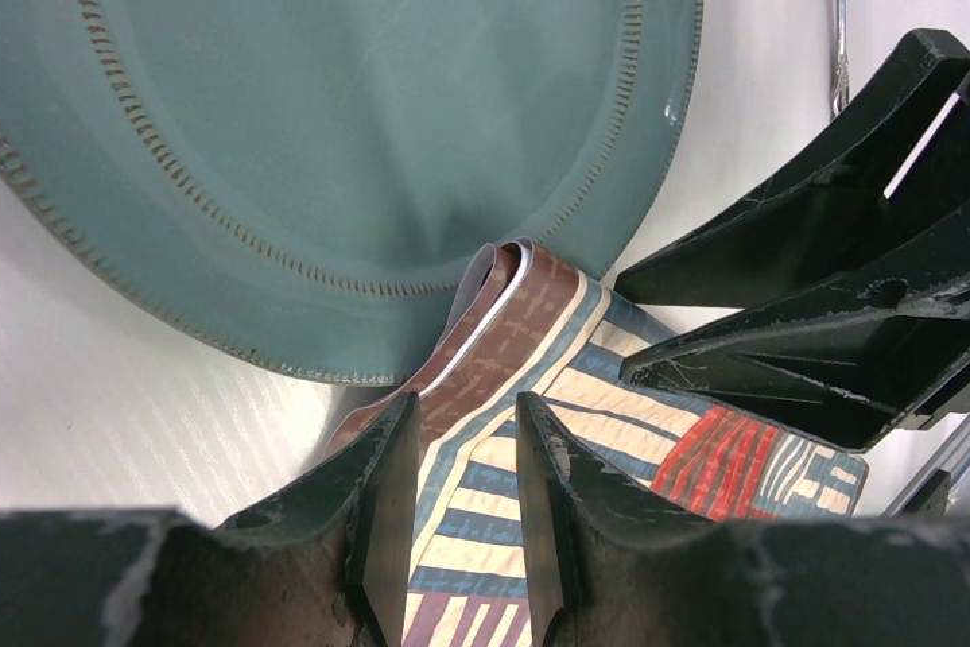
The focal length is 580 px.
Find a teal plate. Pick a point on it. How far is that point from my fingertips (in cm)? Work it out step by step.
Where the fingertips would meet: at (466, 398), depth ≈ 14.9 cm
Teal plate: at (276, 154), depth ≈ 15.5 cm
Ahead = object depth − fingertip depth = 15.5 − 14.9 = 0.6 cm
Right of the fingertips ≈ -5.1 cm
Down from the fingertips ≈ -6.4 cm
Distance = √(ahead² + right² + down²) = √(0.6² + (-5.1)² + (-6.4)²) = 8.2 cm
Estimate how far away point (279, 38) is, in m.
0.149
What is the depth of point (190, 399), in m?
0.166
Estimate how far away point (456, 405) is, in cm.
19.3
